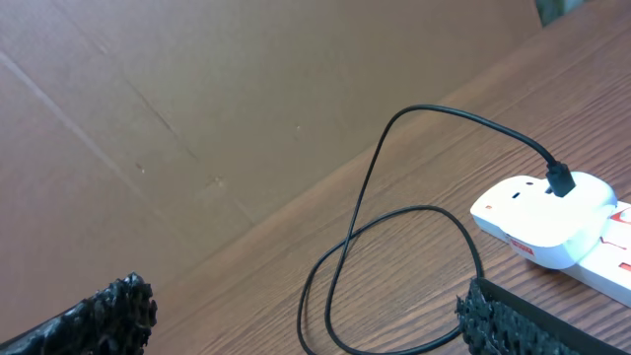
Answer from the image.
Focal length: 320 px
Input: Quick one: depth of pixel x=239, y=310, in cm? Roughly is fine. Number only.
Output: 45
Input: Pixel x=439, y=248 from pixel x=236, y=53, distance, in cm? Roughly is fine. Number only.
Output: 45
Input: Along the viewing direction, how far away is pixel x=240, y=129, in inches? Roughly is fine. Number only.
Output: 23
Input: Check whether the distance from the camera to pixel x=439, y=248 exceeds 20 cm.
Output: yes
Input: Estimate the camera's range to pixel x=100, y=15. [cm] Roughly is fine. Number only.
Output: 52
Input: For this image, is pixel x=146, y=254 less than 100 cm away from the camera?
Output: yes
